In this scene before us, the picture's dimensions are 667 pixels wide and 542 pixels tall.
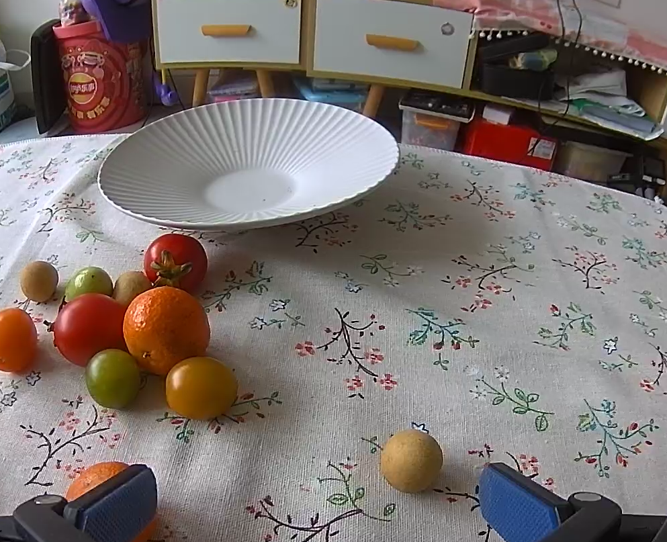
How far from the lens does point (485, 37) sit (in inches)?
41.28

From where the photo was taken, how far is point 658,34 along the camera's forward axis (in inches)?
45.07

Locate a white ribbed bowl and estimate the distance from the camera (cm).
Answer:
(248, 174), 38.2 cm

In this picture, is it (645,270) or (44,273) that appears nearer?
(44,273)

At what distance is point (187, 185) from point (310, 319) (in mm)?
161

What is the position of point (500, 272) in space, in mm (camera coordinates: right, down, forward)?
(111, -1, 322)

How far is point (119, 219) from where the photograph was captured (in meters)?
0.34

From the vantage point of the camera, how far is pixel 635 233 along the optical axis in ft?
1.27

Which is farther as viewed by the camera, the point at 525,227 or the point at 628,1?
the point at 628,1

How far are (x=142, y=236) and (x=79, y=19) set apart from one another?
1.25 metres

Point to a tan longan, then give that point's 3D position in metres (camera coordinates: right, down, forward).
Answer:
(411,460), at (0.031, 0.073, 0.183)

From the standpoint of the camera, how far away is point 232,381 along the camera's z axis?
210 millimetres

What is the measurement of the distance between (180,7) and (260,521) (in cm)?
121.3

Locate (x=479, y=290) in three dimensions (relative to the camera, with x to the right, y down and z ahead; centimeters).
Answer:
(8.9, 1.0, 29.9)

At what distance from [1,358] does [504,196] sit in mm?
386

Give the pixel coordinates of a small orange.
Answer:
(99,476)

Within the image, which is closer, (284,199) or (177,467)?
(177,467)

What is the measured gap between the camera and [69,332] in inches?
8.59

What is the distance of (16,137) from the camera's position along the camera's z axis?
4.227 feet

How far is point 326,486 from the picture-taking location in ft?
0.63
